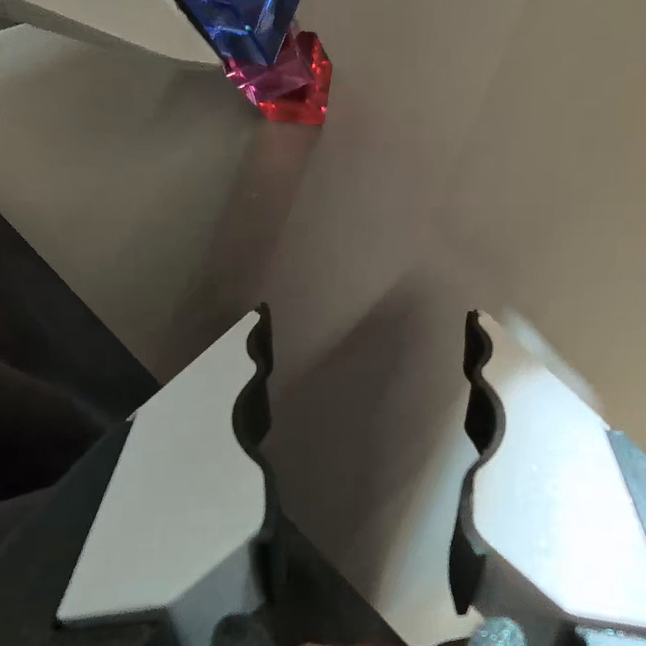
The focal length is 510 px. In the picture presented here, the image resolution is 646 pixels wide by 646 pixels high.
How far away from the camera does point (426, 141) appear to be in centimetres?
20.2

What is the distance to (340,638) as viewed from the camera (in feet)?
0.68

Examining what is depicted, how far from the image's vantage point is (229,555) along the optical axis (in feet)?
0.22

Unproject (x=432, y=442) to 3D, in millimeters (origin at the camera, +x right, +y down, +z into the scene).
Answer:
(47, 49, 200)

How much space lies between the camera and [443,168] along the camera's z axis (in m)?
0.20

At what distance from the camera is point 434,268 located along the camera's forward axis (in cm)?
20.1

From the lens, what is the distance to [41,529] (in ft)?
0.24

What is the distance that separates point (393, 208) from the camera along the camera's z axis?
206mm

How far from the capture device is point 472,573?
71 mm

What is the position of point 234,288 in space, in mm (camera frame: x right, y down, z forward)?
(-36, -14, 225)

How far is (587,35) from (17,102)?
24.6 centimetres

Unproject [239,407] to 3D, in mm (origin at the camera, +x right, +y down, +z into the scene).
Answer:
(-15, 16, 96)

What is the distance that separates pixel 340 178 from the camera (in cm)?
21.2
